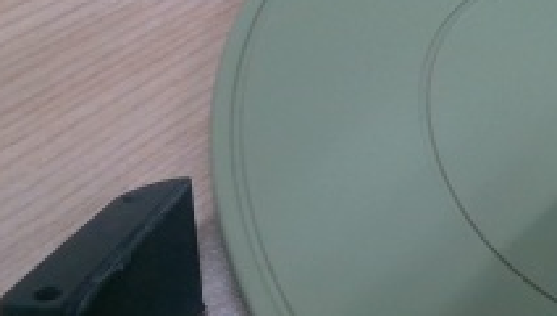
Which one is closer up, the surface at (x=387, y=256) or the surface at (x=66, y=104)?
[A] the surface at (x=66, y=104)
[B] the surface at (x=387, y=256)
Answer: B
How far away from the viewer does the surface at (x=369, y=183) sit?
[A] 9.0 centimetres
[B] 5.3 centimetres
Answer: A
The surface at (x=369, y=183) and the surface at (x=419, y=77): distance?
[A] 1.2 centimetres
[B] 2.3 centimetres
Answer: B
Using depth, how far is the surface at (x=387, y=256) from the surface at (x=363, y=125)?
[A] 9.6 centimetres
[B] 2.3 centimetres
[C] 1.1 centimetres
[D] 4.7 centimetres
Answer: B
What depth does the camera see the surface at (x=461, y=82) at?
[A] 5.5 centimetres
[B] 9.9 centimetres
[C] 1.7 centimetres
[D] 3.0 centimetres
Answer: B
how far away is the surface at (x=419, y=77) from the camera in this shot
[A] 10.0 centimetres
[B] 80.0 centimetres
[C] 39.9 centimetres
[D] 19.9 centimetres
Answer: A
